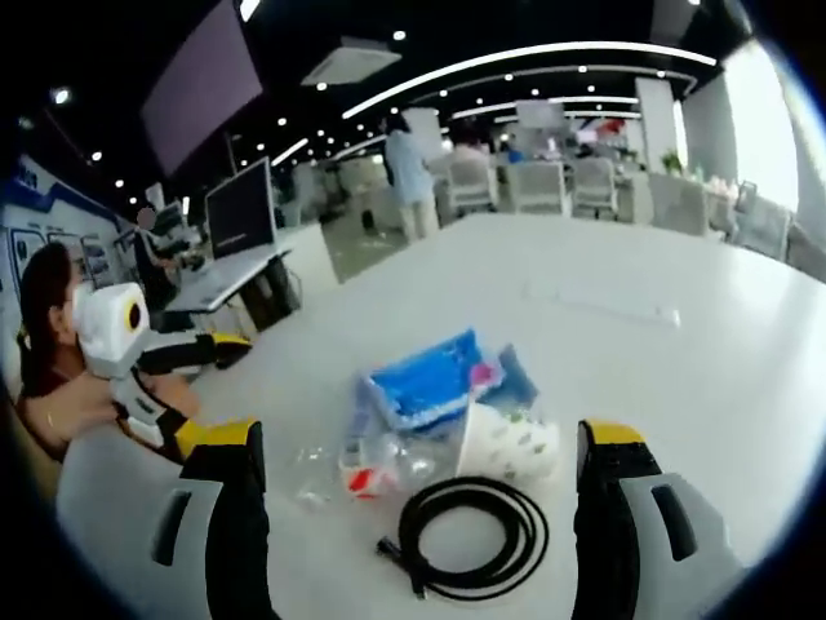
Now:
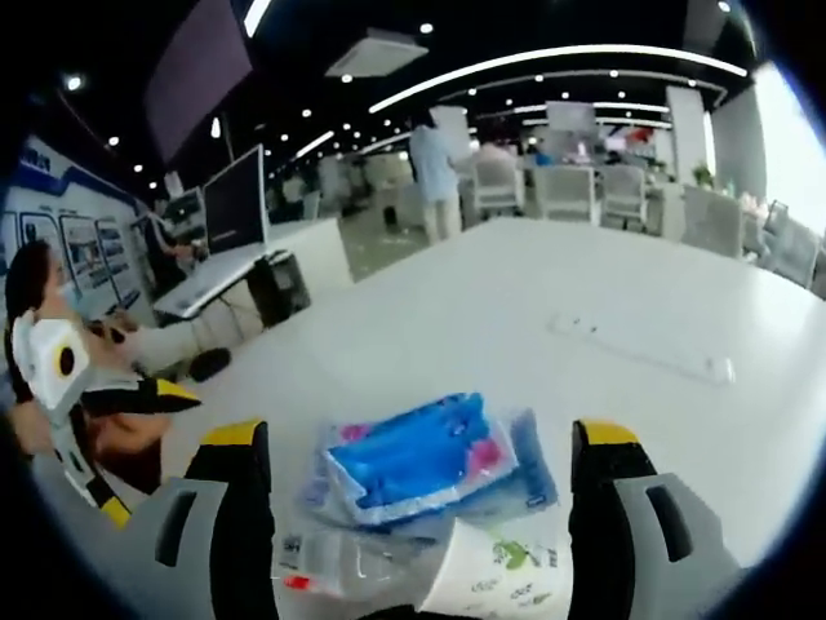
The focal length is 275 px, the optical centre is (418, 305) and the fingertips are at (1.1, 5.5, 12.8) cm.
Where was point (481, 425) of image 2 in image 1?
[475, 352]
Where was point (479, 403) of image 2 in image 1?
[472, 336]
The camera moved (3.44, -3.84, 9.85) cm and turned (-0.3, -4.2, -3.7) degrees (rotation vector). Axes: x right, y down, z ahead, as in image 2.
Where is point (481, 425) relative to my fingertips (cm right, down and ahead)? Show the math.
Same point in image 1: (475, 352)
Lens distortion: too large to triangulate
Estimated depth ≈ 20.6 cm
Right of the camera ≈ 5.2 cm
Down from the camera ≈ 9.8 cm
From the fingertips = (right, down, depth) - fingertips = (5.2, 9.8, 20.6) - (1.1, 5.5, 12.8) = (4.1, 4.3, 7.8) cm
Would the fingertips close on that exact spot? no
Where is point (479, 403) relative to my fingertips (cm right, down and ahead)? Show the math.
Same point in image 1: (472, 336)
Lens distortion: too large to triangulate
Estimated depth ≈ 20.5 cm
Right of the camera ≈ 4.9 cm
Down from the camera ≈ 7.8 cm
From the fingertips = (right, down, depth) - fingertips = (4.9, 7.8, 20.5) - (1.1, 5.5, 12.8) = (3.8, 2.3, 7.7) cm
Would the fingertips close on that exact spot? no
